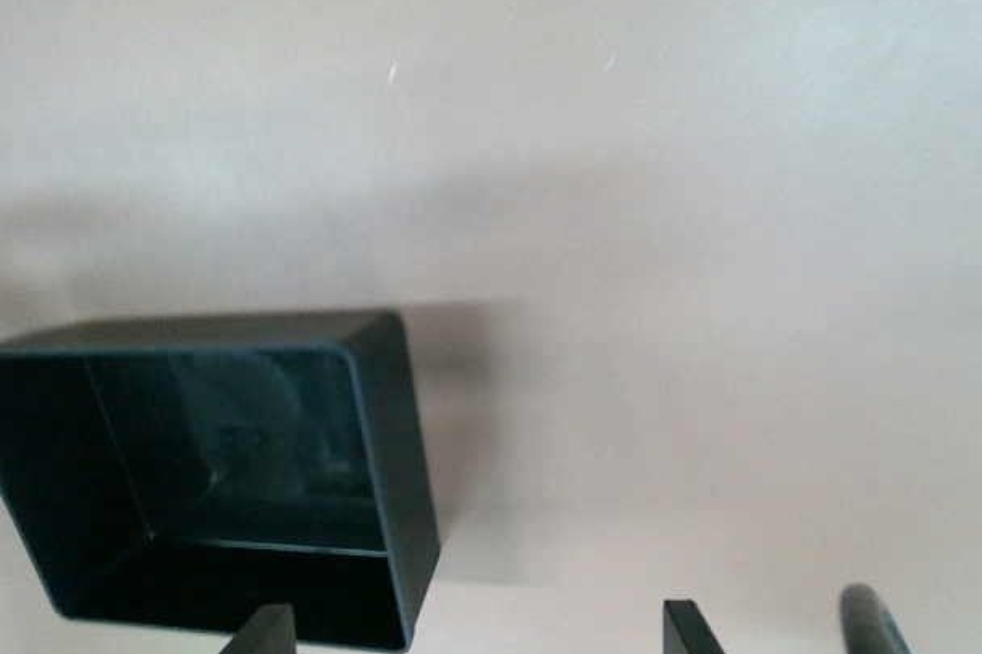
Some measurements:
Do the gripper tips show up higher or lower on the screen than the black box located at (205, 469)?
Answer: lower
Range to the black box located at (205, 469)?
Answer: 20.3in
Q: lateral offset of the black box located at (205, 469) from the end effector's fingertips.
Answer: left: 9.7in
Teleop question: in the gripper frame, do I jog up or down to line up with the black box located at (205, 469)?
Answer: down
